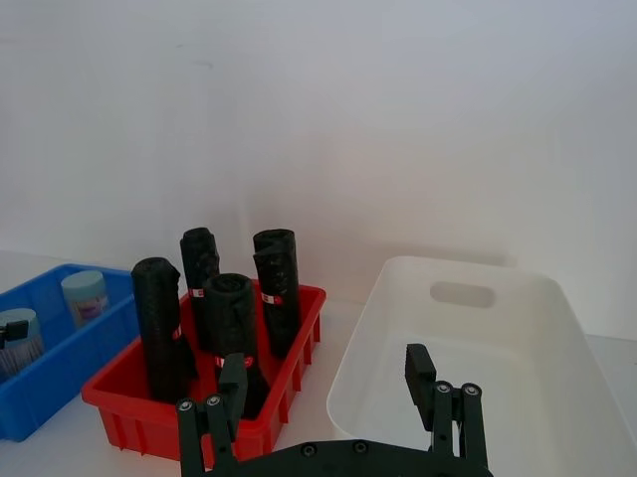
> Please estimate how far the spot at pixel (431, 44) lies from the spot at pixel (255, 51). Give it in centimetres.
I'd say 22.9 cm.
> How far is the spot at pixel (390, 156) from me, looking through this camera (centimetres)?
About 52.7 cm from the camera.
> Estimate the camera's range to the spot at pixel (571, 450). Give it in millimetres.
It's about 331 mm away.
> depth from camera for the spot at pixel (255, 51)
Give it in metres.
Its depth is about 0.525 m.
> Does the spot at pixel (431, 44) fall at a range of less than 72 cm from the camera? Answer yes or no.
Yes.
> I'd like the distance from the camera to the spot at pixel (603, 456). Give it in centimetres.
The depth is 28.0 cm.
